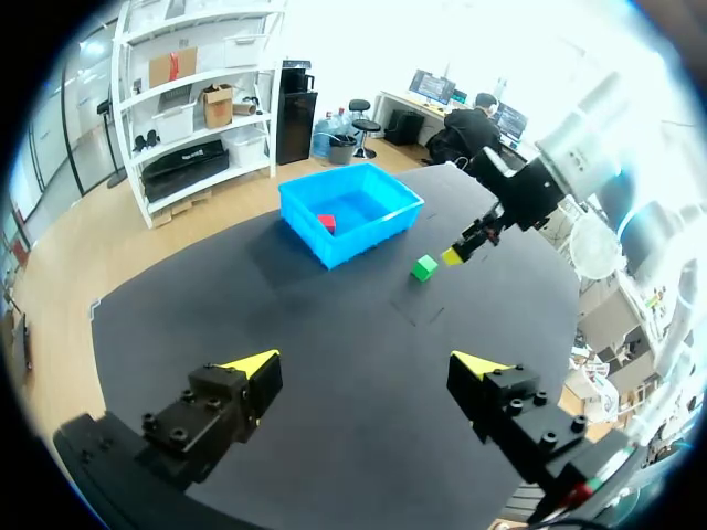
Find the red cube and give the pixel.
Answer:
(327, 222)

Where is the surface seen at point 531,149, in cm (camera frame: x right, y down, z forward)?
(192.8, -138.8, 188.3)

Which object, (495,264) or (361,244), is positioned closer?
(361,244)

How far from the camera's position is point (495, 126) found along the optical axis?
1374 mm

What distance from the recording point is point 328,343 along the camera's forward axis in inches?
11.58

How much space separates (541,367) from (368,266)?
394mm

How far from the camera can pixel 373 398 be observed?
256mm

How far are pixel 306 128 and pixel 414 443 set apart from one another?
7.186 feet

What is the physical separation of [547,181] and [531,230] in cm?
62.2

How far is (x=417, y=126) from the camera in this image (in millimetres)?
2617

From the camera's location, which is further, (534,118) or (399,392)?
(534,118)

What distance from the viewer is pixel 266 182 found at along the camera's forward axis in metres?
1.655

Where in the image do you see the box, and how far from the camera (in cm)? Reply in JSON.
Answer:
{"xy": [348, 236], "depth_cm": 32.5}

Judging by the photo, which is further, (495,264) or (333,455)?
(495,264)

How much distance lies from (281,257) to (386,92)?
272.9 cm

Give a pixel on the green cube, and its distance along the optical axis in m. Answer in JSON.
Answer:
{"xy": [425, 267], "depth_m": 0.378}

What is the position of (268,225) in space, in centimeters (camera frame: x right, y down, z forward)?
(-17.8, -8.3, 40.4)

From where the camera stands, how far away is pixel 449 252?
0.977 ft

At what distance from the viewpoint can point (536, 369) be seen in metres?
0.319

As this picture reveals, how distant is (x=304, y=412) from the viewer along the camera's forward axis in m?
0.225
